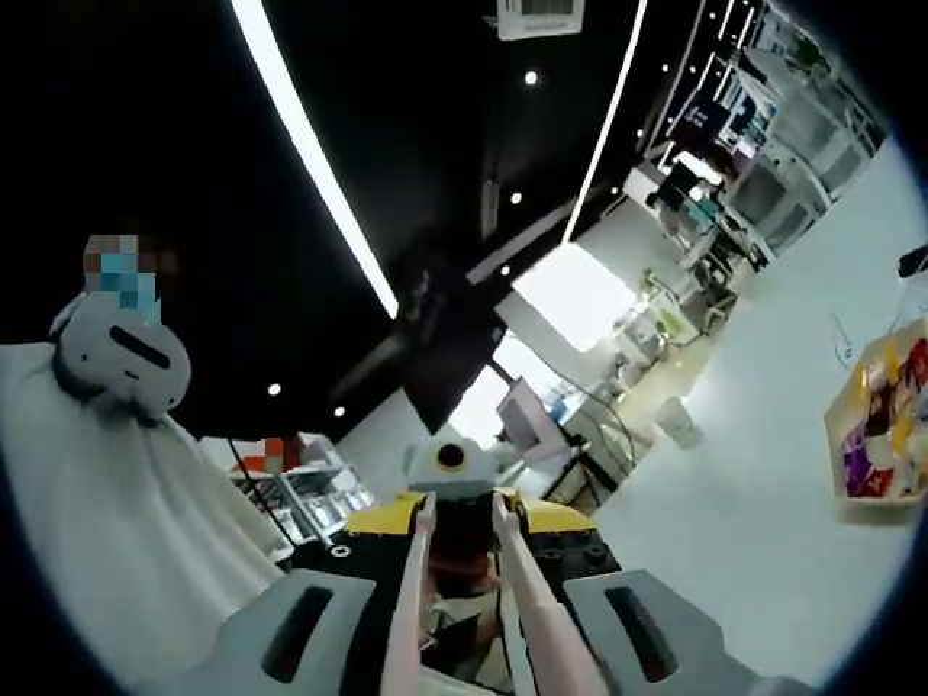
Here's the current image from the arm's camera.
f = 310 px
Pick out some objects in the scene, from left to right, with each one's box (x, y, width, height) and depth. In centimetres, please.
1. computer monitor: [497, 378, 73, 89], 89.4 cm
2. white paper cup: [655, 397, 45, 51], 49.2 cm

